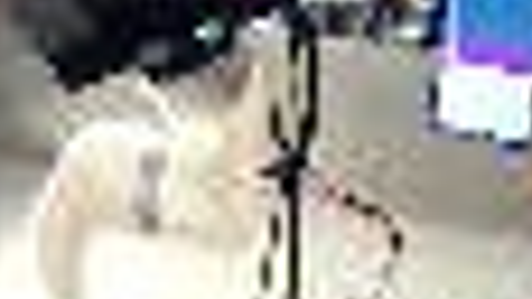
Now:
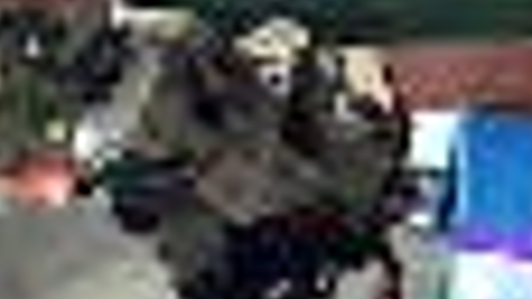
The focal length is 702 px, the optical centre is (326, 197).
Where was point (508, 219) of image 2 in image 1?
[501, 33]
